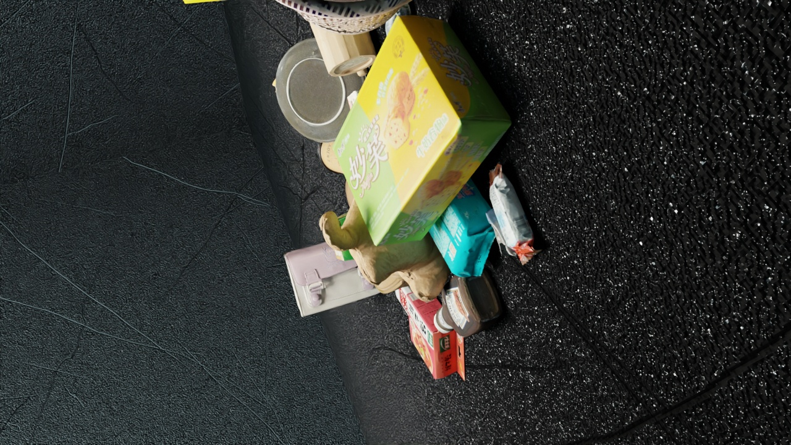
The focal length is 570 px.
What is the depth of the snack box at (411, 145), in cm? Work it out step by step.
Endpoints: (472, 59), (357, 207)
Physical span ≈ 21.0 cm
Span in pixels = sqrt((472 - 357)^2 + (207 - 59)^2) = 187 px
Depth = focal length * physical span / span in pixels = 570 * 21.0 / 187 = 64.0 cm
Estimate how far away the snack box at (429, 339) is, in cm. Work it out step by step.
Endpoints: (409, 291), (462, 379)
Physical span ≈ 17.1 cm
Span in pixels = sqrt((462 - 409)^2 + (379 - 291)^2) = 103 px
Depth = focal length * physical span / span in pixels = 570 * 17.1 / 103 = 94.6 cm
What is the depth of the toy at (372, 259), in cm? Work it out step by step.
Endpoints: (318, 222), (447, 280)
Physical span ≈ 18.4 cm
Span in pixels = sqrt((447 - 318)^2 + (280 - 222)^2) = 141 px
Depth = focal length * physical span / span in pixels = 570 * 18.4 / 141 = 74.4 cm
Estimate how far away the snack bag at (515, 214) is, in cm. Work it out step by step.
Endpoints: (490, 171), (528, 261)
Physical span ≈ 10.1 cm
Span in pixels = sqrt((528 - 490)^2 + (261 - 171)^2) = 98 px
Depth = focal length * physical span / span in pixels = 570 * 10.1 / 98 = 58.7 cm
